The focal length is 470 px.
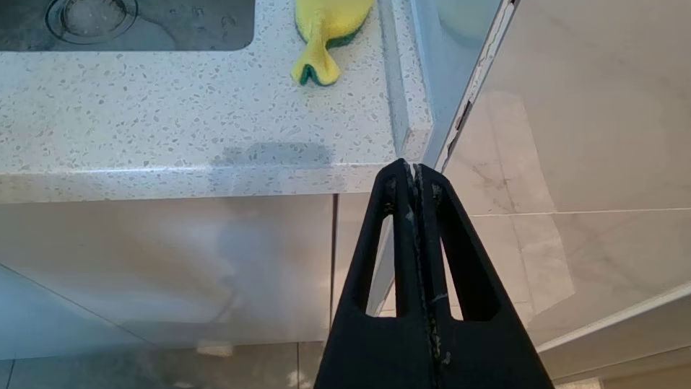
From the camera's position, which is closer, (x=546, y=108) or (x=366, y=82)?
(x=546, y=108)

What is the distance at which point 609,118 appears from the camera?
0.776 ft

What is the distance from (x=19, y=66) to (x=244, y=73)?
0.506ft

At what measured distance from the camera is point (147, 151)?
1.005ft

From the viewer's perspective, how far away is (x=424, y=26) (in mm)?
296

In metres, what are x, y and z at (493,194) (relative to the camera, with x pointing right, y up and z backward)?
(0.102, 0.000, -0.312)

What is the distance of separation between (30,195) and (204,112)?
12.3 cm

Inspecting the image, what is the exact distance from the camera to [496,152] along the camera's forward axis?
268 millimetres

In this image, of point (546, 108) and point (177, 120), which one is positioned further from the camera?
point (177, 120)

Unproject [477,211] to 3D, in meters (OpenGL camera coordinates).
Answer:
(0.098, -0.013, -0.334)

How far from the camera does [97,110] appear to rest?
0.319 meters

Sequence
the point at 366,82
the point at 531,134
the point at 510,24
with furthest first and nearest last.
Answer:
the point at 366,82
the point at 531,134
the point at 510,24

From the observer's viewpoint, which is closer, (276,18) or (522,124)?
(522,124)

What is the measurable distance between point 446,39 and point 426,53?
4.3 cm

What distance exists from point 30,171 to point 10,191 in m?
0.025

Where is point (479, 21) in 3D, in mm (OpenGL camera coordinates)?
(59, 76, -201)

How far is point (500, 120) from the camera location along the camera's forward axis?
0.241 m

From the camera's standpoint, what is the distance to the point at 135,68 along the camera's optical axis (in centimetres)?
33.7

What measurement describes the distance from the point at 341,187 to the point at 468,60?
0.137m

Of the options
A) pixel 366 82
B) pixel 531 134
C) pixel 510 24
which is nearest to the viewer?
pixel 510 24

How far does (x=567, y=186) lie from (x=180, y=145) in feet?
0.850

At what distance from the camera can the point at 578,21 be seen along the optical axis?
18.1 centimetres

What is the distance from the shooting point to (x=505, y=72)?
0.209 meters
